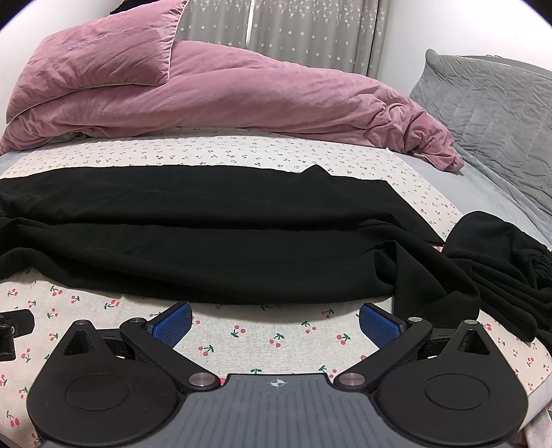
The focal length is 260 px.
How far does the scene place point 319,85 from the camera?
0.648 meters

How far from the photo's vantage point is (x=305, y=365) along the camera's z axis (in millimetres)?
180

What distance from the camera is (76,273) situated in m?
0.206

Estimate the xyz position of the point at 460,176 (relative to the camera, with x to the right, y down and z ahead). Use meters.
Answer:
(0.640, -0.223, 0.715)

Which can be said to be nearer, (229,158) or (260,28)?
(229,158)

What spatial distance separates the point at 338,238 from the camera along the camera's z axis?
31.2 cm

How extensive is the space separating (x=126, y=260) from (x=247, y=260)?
12.3 centimetres

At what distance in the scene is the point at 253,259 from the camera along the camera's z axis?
0.870ft

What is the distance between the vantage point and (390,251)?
0.874 ft

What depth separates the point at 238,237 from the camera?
0.961ft

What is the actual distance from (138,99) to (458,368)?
75.7 centimetres

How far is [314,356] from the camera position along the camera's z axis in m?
0.188

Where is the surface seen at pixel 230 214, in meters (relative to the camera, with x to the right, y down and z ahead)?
(-0.061, -0.032, 0.316)

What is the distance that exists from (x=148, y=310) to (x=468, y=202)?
72.9cm

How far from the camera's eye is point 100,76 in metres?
0.456

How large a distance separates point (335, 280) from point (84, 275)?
0.260 m

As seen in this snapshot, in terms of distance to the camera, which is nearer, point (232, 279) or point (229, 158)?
point (232, 279)

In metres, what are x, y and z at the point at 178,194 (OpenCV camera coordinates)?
(-0.147, -0.066, 0.344)

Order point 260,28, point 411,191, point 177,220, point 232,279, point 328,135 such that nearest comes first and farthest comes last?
point 232,279 → point 177,220 → point 411,191 → point 328,135 → point 260,28

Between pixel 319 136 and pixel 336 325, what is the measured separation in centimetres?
63.2

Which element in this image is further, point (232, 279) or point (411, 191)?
point (411, 191)

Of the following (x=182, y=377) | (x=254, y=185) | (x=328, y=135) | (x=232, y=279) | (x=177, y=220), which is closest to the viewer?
(x=182, y=377)

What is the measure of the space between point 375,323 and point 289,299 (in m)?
0.118
